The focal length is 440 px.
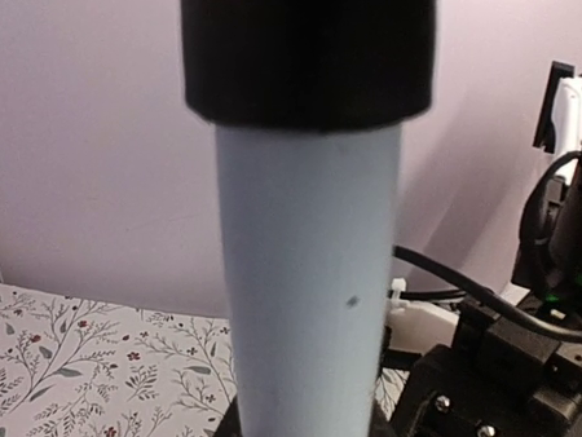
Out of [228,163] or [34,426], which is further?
[34,426]

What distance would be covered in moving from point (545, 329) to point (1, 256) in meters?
0.792

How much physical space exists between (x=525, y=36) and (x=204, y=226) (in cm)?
52.7

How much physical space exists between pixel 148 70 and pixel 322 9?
55.3 cm

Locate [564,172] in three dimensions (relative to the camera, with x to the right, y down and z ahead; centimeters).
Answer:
(19.7, -3.0, 27.6)

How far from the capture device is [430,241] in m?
0.644

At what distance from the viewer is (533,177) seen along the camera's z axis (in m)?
0.601

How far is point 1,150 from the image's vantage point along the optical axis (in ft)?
1.890

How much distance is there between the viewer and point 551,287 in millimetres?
203

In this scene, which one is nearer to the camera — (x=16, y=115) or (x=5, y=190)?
(x=16, y=115)

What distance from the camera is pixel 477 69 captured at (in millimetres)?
531

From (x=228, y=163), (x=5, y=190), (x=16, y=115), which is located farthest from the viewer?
(x=5, y=190)

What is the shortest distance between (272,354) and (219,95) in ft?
0.103

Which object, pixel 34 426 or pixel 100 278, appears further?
pixel 100 278

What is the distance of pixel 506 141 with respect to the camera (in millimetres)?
576

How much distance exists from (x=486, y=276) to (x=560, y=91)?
0.378 meters

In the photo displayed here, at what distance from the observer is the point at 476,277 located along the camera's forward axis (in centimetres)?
67.6

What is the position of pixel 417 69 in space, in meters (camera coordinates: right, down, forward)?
(0.013, -0.015, 0.042)

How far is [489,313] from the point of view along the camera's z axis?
16.0cm

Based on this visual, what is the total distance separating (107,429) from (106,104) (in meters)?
0.411

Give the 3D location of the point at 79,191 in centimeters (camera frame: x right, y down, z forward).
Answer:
(-31.3, -3.5, 60.3)

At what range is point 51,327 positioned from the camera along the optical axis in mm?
562

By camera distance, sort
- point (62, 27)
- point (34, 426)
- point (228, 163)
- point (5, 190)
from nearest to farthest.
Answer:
point (228, 163) → point (34, 426) → point (62, 27) → point (5, 190)
